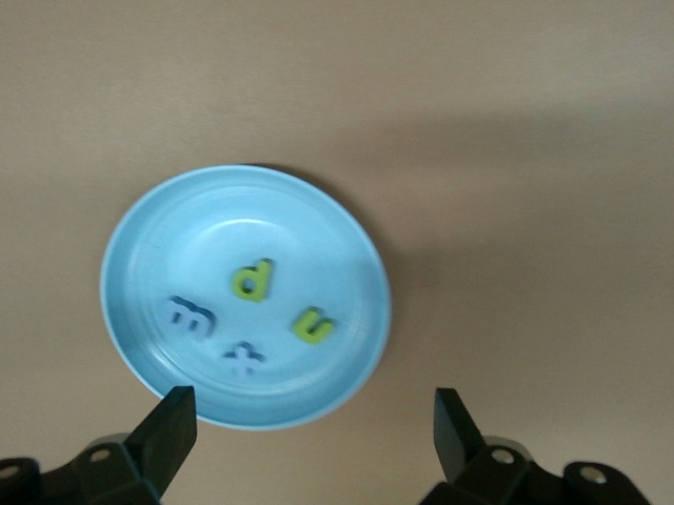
* **fingertip approach offset of the green letter located at x=251, y=281:** 5.3 inches.
* **the green letter located at x=251, y=281 vertical displacement from fingertip boresight, wrist camera:** Up 1.3 inches.
* **the green letter located at x=251, y=281 side relative to gripper (left/right):** Left.
